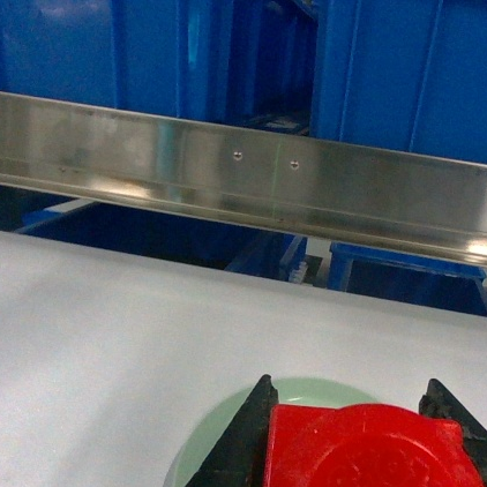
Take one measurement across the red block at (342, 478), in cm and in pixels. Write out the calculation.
Physical size ≈ 3.2 cm
Endpoints: (263, 478), (480, 478)
Size in pixels = 480 - 263 = 217 px
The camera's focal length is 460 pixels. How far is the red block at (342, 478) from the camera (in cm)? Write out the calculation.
Depth = focal length * physical size / size in pixels = 460 * 3.2 / 217 = 6.8 cm
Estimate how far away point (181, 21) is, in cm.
41.0
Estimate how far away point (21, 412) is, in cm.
36.0
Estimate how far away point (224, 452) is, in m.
0.07
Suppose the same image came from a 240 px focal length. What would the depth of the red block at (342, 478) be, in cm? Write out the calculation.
Depth = focal length * physical size / size in pixels = 240 * 3.2 / 217 = 3.5 cm
